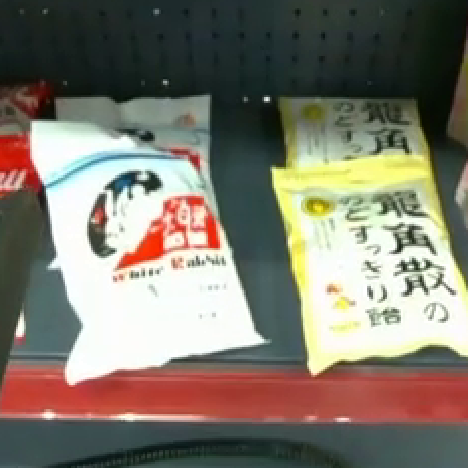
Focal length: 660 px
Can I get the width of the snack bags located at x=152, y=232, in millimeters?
115 millimeters, roughly.
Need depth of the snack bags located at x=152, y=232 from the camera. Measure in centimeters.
44.7 centimeters, roughly.
